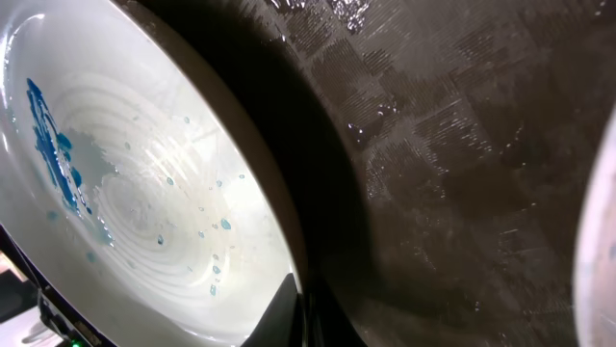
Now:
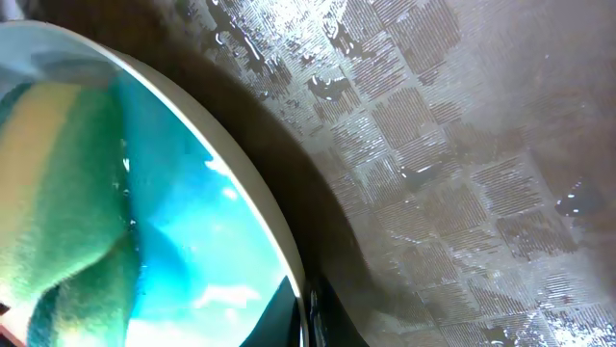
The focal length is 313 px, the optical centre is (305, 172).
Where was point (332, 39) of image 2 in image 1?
out of view
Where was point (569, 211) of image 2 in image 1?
[514, 163]
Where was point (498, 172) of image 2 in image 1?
[436, 122]
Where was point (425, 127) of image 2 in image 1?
[361, 80]
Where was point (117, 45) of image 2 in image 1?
hidden
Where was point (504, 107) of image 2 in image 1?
[434, 49]
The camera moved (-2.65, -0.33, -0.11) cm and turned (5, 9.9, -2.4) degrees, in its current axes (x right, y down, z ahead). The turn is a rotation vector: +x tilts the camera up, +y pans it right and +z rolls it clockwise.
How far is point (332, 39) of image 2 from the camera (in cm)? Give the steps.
In image 1: out of view, so can't triangulate
Estimated depth ≈ 7.4 cm
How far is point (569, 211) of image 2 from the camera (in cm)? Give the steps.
In image 1: (514, 163)
Lens distortion: small
Without the rotation = (514, 163) rotated by (-5, -9.9, 2.4) degrees = (443, 197)
Disparity in x = 443 − 569 = -126 px
Pixels from centre = 443 − 305 = 138 px
Depth = (focal length × move right − pixels from centre × move ahead) / disparity = (313 × (-2.65) − 138 × (-0.11)) / (-126) = (-829.45 − (-15.18)) / (-126) = -814.27 / (-126) = 6.5 cm
